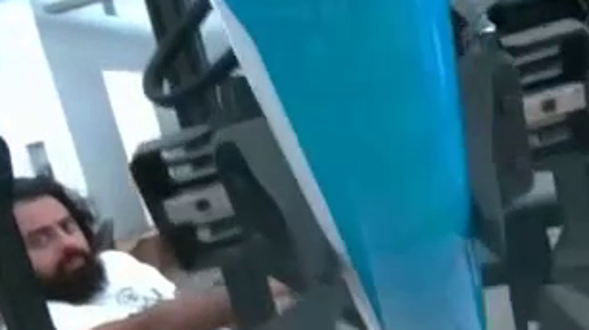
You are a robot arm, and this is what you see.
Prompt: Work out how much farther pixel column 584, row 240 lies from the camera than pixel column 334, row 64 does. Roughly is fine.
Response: 438 mm.

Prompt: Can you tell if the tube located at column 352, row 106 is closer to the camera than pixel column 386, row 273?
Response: Yes.

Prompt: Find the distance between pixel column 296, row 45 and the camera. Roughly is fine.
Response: 129 mm.

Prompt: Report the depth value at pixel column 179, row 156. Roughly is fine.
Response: 252 mm.

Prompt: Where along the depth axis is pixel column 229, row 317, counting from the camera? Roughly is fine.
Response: 1119 mm.

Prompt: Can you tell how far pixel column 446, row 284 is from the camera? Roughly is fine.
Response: 181 mm.

